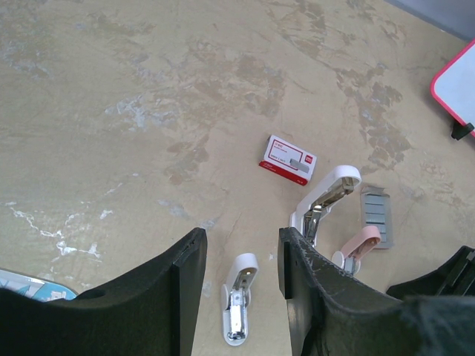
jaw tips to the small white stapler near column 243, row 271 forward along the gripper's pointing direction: 6.1 cm
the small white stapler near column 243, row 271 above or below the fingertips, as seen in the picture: below
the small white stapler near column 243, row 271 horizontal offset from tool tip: 1.1 cm to the left
